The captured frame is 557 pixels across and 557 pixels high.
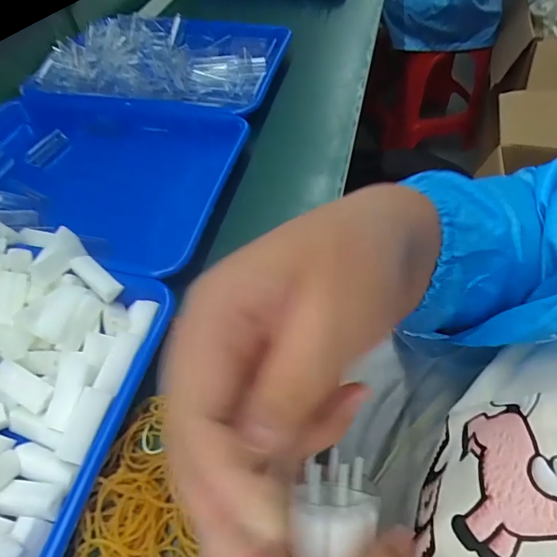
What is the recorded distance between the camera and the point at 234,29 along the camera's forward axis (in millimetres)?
629

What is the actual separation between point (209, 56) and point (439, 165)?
1.817ft

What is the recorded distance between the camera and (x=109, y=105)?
0.52m

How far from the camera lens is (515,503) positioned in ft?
0.57

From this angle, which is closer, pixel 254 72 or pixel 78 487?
pixel 78 487

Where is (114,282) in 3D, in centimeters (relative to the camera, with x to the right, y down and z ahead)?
(-13.2, 0.4, 33.9)

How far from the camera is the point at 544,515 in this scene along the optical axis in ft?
0.55

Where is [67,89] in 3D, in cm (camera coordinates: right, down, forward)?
(-27.5, -24.6, 54.9)

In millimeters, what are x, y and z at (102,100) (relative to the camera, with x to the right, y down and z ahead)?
(-216, -219, 519)

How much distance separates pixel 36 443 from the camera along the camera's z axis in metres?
0.28

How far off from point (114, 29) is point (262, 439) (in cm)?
63.2

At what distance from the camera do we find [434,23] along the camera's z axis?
1.25 m

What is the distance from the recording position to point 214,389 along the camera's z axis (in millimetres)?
136

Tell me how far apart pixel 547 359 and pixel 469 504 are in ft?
0.28

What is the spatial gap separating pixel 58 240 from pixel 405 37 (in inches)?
51.40

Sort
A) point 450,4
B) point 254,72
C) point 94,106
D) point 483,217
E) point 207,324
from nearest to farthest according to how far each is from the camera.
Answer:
point 207,324 → point 483,217 → point 94,106 → point 254,72 → point 450,4

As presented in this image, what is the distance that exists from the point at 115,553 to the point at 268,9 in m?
0.86

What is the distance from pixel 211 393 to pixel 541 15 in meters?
1.43

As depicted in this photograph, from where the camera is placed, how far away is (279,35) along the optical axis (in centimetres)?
61.6

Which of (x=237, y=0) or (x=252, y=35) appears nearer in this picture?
(x=252, y=35)

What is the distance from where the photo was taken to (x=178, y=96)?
533mm

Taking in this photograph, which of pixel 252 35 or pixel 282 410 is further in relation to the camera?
pixel 252 35

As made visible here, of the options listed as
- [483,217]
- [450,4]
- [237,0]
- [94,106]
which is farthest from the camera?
[450,4]
